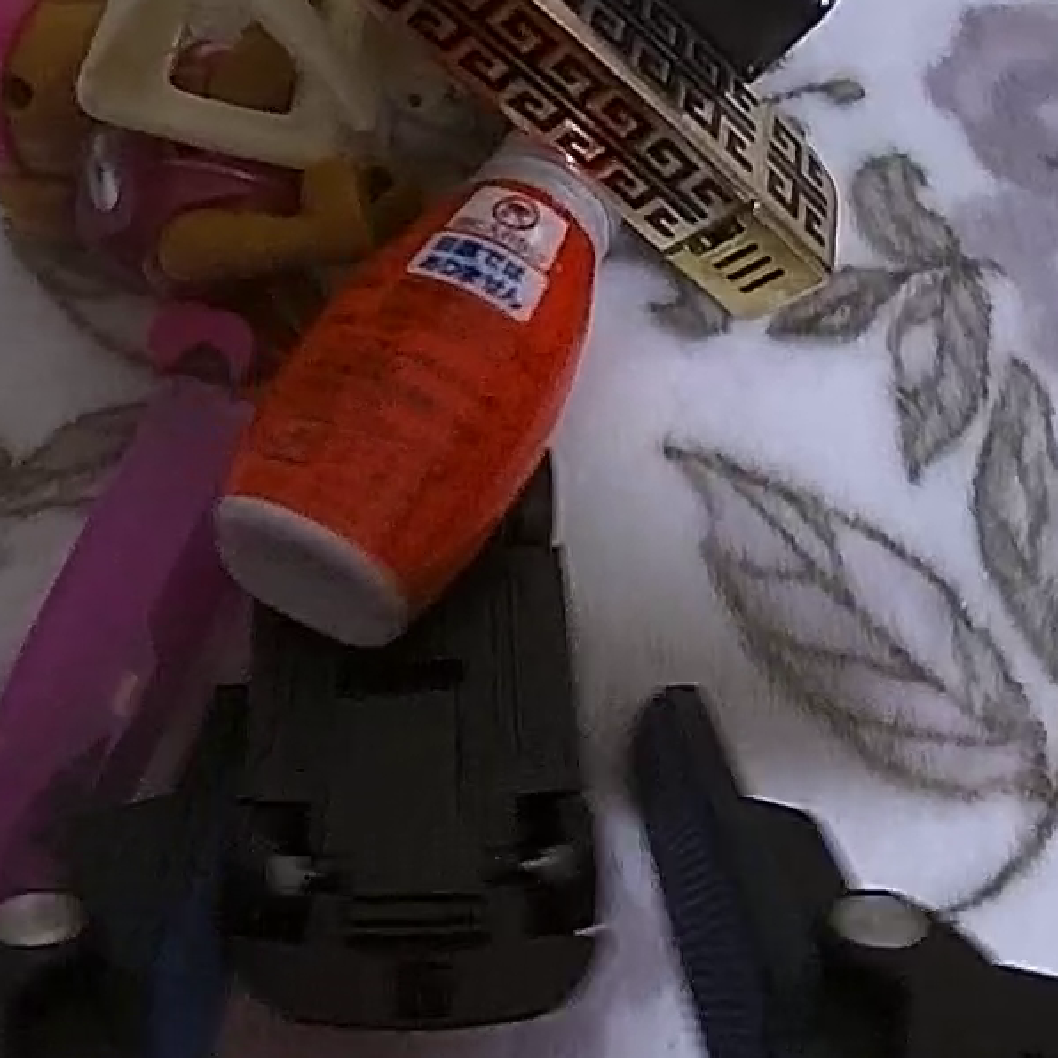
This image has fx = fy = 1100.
Is the orange bottle located up or down from the black toy car, as seen in the picture?
A. down B. up
B. up
is the orange bottle too wide for a gripper opening of 50mm?
A. Yes B. No
B. No
